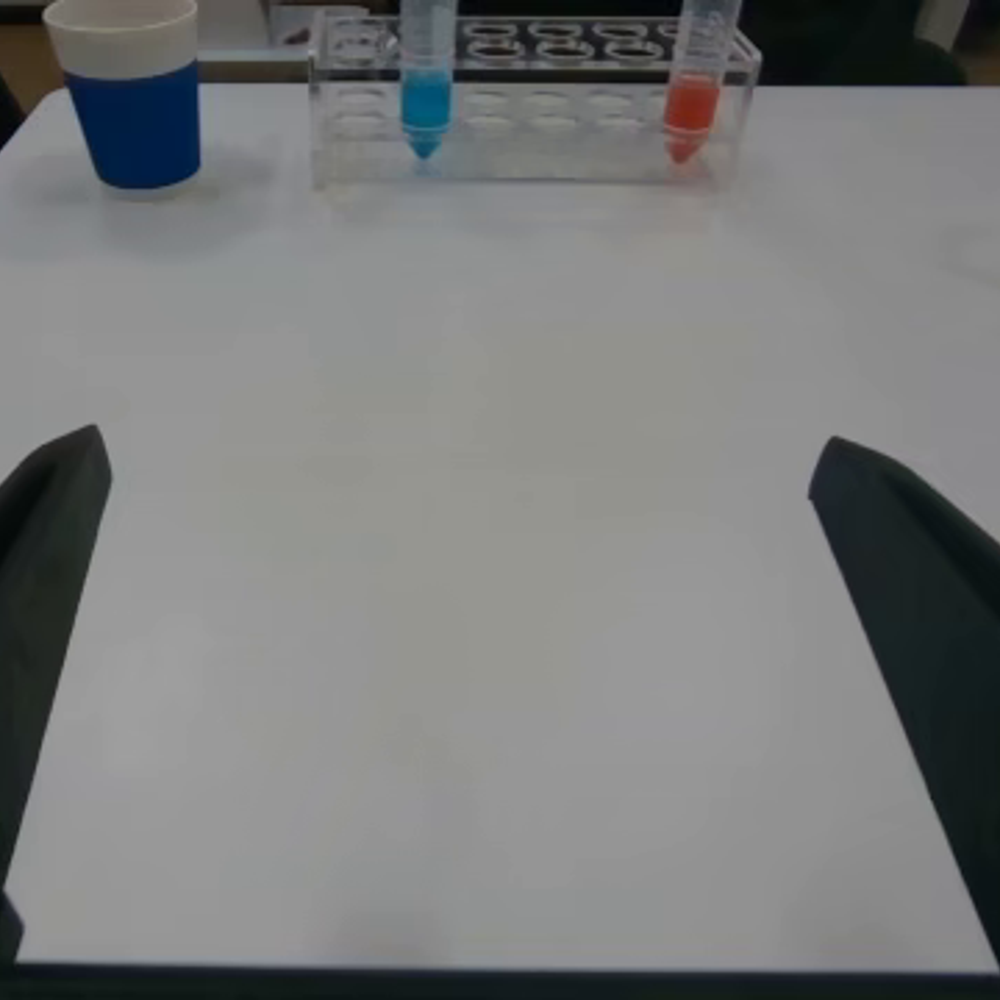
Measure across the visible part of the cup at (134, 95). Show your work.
Real span ≈ 6.3 cm
Edge pixels: (73, 95), (198, 95)
Apparent span = 198 − 73 = 125 px
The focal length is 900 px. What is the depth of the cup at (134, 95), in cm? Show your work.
Depth = focal length × real span / apparent span = 900 × 6.3 / 125 = 45.4 cm
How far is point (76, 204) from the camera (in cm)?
49.2
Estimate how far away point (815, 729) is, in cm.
25.5
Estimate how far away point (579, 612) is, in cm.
28.5
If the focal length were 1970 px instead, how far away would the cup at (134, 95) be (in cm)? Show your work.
Depth = focal length × real span / apparent span = 1970 × 6.3 / 125 = 99.3 cm
